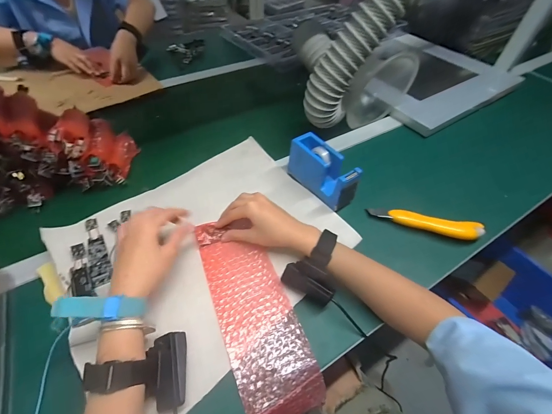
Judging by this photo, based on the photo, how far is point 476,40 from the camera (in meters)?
0.89

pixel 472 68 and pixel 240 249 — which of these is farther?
pixel 472 68

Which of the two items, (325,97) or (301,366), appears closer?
(301,366)

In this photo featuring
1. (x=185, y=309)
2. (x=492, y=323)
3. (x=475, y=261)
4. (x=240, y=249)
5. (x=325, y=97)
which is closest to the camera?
(x=185, y=309)

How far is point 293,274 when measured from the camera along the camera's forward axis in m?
0.35

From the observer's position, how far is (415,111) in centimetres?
62.9

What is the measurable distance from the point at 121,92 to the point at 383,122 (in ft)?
2.25

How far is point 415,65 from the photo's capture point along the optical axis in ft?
1.80

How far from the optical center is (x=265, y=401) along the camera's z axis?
29.1 cm

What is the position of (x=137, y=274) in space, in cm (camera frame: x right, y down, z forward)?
(-15.6, 7.6, 29.7)

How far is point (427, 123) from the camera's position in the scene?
0.59 m

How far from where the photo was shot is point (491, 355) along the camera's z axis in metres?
0.25

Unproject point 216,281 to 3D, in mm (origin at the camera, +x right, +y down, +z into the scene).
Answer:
(-84, 105, 372)

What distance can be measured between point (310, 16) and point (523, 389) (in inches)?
50.55

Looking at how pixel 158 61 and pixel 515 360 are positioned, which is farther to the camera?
pixel 158 61

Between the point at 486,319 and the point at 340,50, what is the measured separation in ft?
3.86

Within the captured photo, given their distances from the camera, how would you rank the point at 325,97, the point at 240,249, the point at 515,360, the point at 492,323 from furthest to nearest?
the point at 492,323
the point at 325,97
the point at 240,249
the point at 515,360

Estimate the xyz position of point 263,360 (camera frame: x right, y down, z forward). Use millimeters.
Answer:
(-14, 181, 311)

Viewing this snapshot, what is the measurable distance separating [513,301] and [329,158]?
3.983 ft

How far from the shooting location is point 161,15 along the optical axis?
213.2 cm

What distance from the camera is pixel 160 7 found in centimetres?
214.1

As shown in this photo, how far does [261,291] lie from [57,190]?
1.390ft

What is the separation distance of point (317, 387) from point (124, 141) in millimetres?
538
